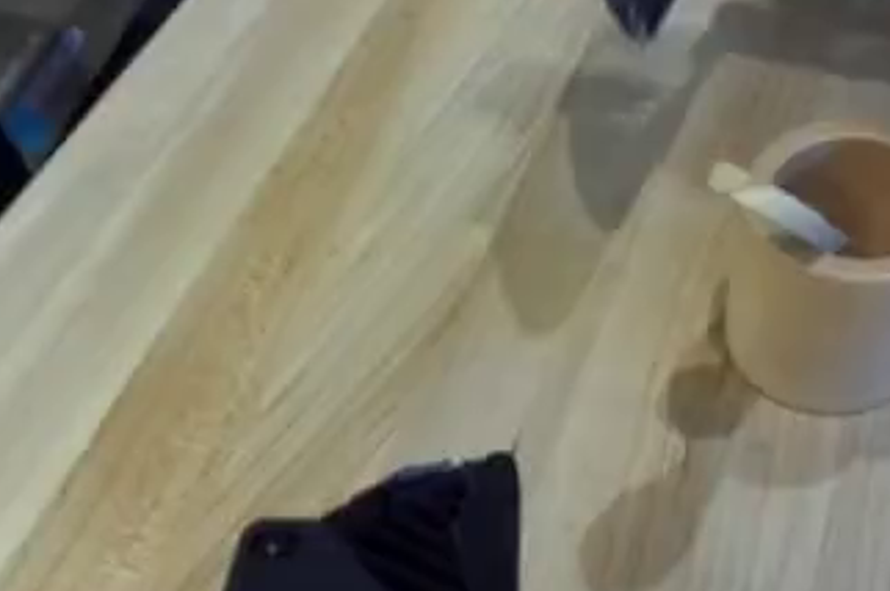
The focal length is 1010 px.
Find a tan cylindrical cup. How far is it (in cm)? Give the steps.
Location: (836, 313)
Endpoints: (804, 410), (881, 130)
Apparent span = sqrt((881 - 804)**2 + (410 - 130)**2) = 290 px
Real span ~ 7.8 cm
Depth = focal length * real span / apparent span = 1010 * 7.8 / 290 = 27.2 cm
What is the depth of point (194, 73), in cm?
40.3
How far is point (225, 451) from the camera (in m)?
0.297
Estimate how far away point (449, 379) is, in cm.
30.5
